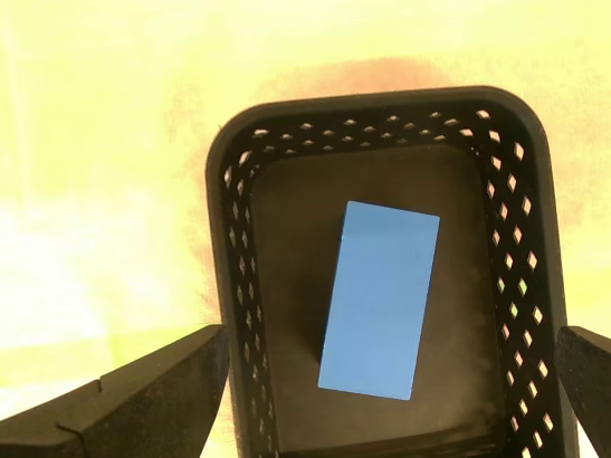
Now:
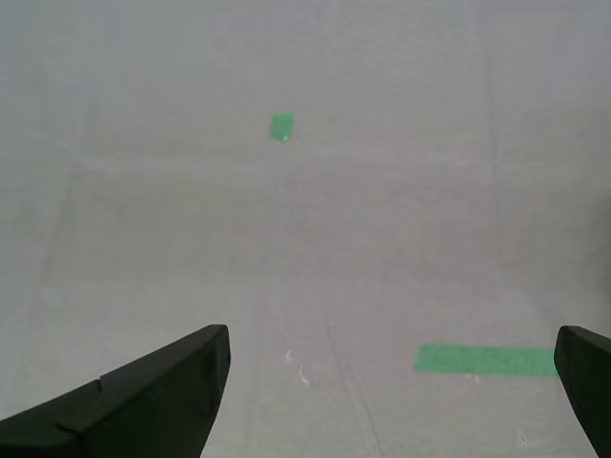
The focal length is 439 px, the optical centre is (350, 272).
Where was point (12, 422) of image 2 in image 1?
on the gripper
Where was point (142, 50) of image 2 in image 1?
out of view
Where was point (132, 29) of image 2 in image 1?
out of view
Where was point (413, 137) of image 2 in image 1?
out of view
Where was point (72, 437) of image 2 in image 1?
on the gripper
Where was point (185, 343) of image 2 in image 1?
on the gripper
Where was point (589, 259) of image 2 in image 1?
[160, 196]
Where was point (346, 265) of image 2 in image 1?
out of view
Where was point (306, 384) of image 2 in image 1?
out of view
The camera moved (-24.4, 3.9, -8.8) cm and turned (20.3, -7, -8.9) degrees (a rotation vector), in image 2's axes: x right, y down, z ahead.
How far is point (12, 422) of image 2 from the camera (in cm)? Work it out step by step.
Match in image 1: it moves with the camera, so can't triangulate
Depth by eye ≈ 6.0 cm
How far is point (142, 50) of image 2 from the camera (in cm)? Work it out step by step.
Match in image 1: out of view, so can't triangulate
Depth by eye ≈ 39.8 cm
